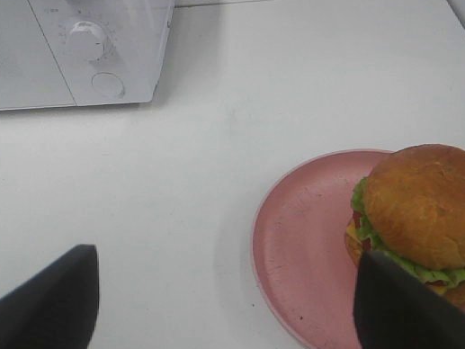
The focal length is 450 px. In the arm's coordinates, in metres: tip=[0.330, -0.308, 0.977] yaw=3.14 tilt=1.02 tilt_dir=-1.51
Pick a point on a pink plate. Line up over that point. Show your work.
Pink plate: at (303, 261)
Going straight down, the gripper lands: below the picture
Offset right in the picture ~ 0.044 m
Offset up in the picture ~ 0.114 m
Picture right, in the arm's axes = (cos(yaw), sin(yaw)) = (cos(3.14), sin(3.14)) = (-1.000, 0.002)
Picture up, in the arm's axes = (-sin(yaw), cos(yaw)) = (-0.002, -1.000)
Move = offset right * picture right + offset up * picture up = 0.044 * (-1.000, 0.002) + 0.114 * (-0.002, -1.000) = (-0.044, -0.114) m
New position = tip + move = (0.330, -0.308) + (-0.044, -0.114) = (0.286, -0.422) m
Length of the move = sqrt((-0.044)**2 + (-0.114)**2) = 0.122 m
Lined up already (within 0.02 m)? 0.122 >= 0.02, so no
